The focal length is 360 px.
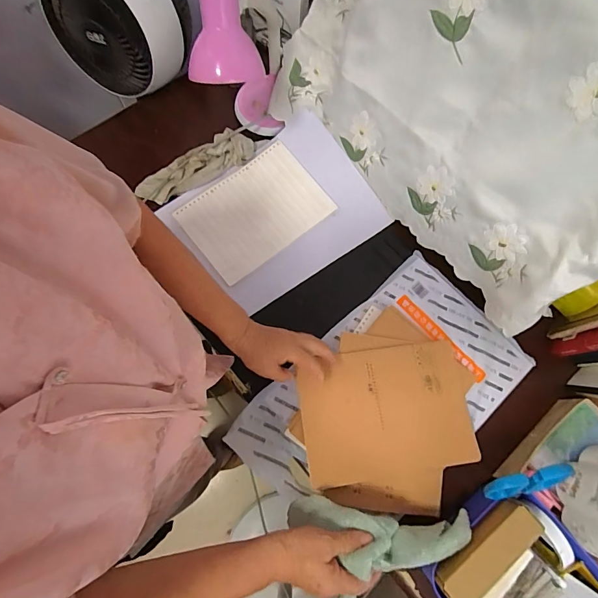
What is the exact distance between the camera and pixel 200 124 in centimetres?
75.9

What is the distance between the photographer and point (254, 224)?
2.204 feet

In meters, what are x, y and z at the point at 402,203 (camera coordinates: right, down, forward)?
(0.188, -0.175, 0.662)

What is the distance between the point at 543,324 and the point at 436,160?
1.111 ft

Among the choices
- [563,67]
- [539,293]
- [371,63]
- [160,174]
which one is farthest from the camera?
[160,174]

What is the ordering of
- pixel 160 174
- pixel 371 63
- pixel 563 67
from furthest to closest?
pixel 160 174, pixel 371 63, pixel 563 67

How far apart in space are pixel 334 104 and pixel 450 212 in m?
0.29

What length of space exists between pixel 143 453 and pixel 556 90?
0.60 meters

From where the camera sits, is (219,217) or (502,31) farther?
(219,217)

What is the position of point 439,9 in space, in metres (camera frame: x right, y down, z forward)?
(0.190, -0.393, 0.488)

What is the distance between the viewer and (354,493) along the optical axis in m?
0.53

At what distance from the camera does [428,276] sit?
650mm

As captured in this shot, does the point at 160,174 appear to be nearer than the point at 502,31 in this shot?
No

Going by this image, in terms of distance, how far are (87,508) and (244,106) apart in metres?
0.71

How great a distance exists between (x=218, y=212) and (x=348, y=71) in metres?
0.33

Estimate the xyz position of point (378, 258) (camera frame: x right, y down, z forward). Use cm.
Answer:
(15.2, -7.7, 69.1)

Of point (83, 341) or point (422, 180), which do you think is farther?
point (422, 180)

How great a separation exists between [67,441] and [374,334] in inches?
17.94

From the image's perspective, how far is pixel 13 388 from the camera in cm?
21.0

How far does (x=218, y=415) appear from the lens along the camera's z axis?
48.41 inches

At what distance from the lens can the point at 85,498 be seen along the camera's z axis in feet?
0.73

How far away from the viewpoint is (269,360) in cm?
49.4

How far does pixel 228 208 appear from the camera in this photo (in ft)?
2.22
